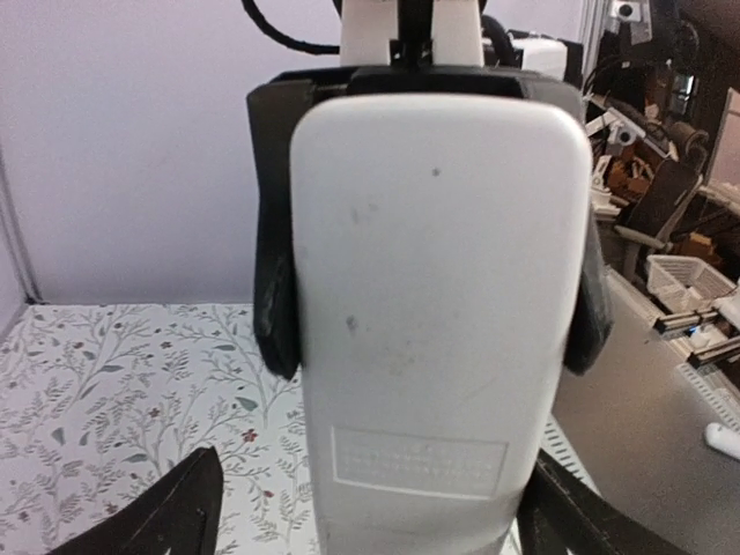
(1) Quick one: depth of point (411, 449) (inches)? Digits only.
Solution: 2.8
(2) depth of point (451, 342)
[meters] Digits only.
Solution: 0.066
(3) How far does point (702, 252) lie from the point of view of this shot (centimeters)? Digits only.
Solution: 204.5
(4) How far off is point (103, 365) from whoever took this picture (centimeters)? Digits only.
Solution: 46.3
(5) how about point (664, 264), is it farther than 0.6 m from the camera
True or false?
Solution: true
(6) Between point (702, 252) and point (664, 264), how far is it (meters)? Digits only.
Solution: 1.730
